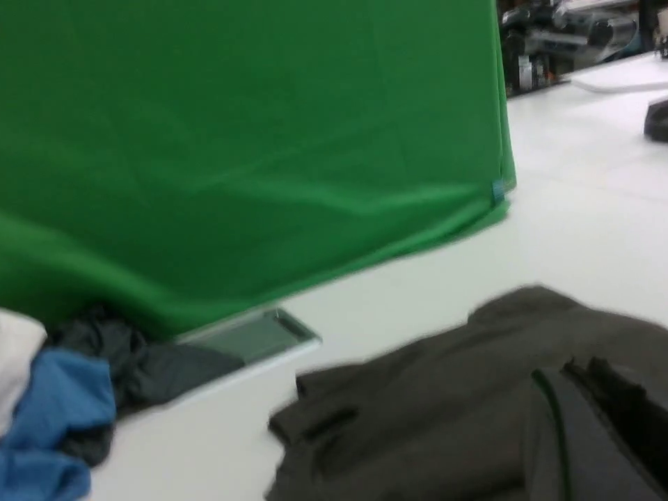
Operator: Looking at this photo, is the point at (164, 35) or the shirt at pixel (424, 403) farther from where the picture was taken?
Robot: The point at (164, 35).
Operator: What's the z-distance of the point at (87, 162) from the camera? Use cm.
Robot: Approx. 62.9 centimetres.
